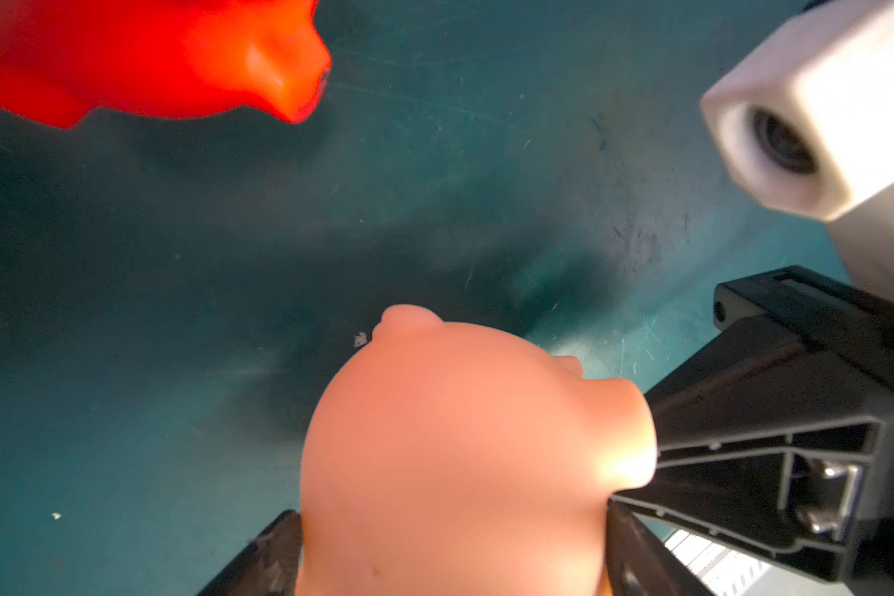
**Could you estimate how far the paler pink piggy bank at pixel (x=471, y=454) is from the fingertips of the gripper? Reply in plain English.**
Distance is 2.3 cm.

